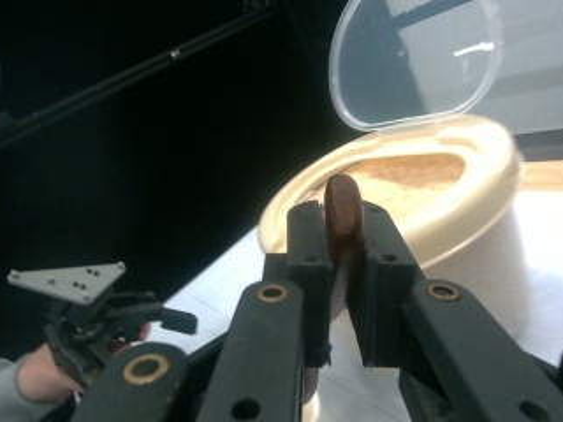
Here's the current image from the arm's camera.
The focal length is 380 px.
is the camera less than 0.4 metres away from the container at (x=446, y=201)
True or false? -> True
